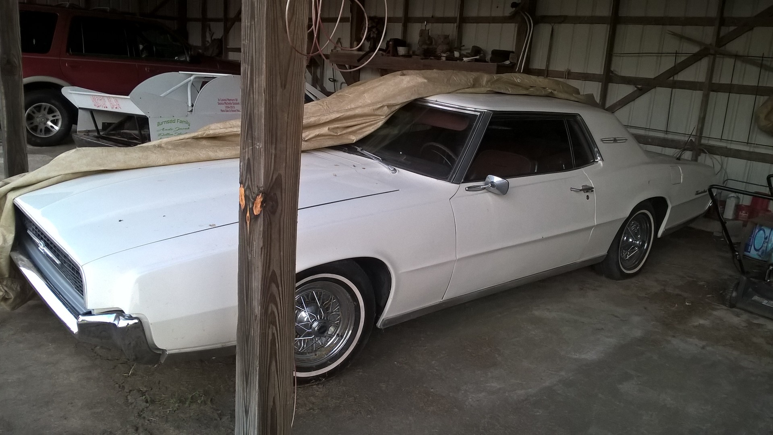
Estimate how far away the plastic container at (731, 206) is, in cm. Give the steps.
Edge pixels: (734, 193), (728, 219)
True size ≈ 31.1 cm
Size in the image = sqrt((734 - 728)^2 + (219 - 193)^2) = 27 px
Focal length ≈ 610 px
Depth = focal length * true size / size in the image = 610 * 31.1 / 27 = 702.6 cm
